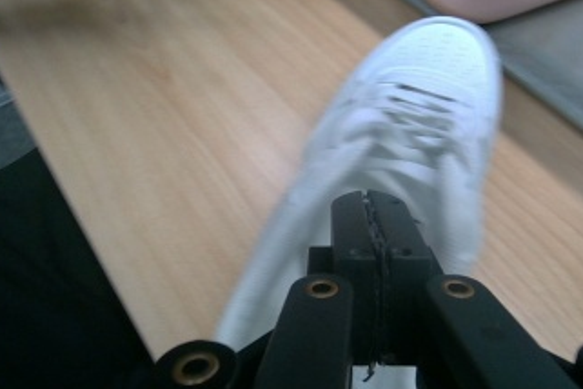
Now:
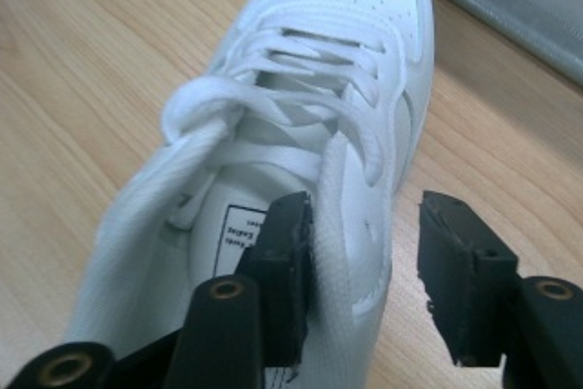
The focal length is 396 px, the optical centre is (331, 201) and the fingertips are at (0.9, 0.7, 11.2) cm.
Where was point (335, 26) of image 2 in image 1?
[435, 86]
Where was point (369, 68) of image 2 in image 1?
[461, 116]
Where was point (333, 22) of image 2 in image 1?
[434, 83]
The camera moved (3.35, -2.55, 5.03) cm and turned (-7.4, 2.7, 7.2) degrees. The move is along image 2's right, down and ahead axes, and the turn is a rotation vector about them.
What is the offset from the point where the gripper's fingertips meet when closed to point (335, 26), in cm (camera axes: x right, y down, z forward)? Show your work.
In image 1: (435, 86)
Lens distortion: small
With the camera's turn undone = (435, 86) rotated by (7.4, -2.7, -7.2) degrees = (401, 18)
Parallax in x = 401 - 335 = 66 px
Pixels from centre = 401 - 331 = 70 px
Depth = (focal length · move right - pixels from centre · move ahead) / parallax = (396 · 3.35 - 70 · 5.03) / 66 = (1326.6 - 352.1) / 66 = 974.5 / 66 = 14.8 cm
Right of the camera = (x - centre x) · depth / focal length = (335 - 331) · 14.8 / 396 = 0.1 cm
Down from the camera = (y - centre y) · depth / focal length = (26 - 201) · 14.8 / 396 = -6.5 cm
Offset = (right, down, depth) - fingertips = (0.1, -6.5, 14.8) - (0.9, 0.7, 11.2) = (-0.8, -7.2, 3.6) cm
Would the fingertips close on that exact spot? no
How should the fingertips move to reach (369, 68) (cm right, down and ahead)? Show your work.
In image 1: (461, 116)
Lens distortion: small
With the camera's turn undone = (461, 116) rotated by (7.4, -2.7, -7.2) degrees = (430, 47)
Parallax in x = 430 - 369 = 61 px
Pixels from centre = 430 - 331 = 99 px
Depth = (focal length · move right - pixels from centre · move ahead) / parallax = (396 · 3.35 - 99 · 5.03) / 61 = (1326.6 - 497.97) / 61 = 828.63 / 61 = 13.6 cm
Right of the camera = (x - centre x) · depth / focal length = (369 - 331) · 13.6 / 396 = 1.3 cm
Down from the camera = (y - centre y) · depth / focal length = (68 - 201) · 13.6 / 396 = -4.6 cm
Offset = (right, down, depth) - fingertips = (1.3, -4.6, 13.6) - (0.9, 0.7, 11.2) = (0.4, -5.3, 2.4) cm
Would the fingertips close on that exact spot? no
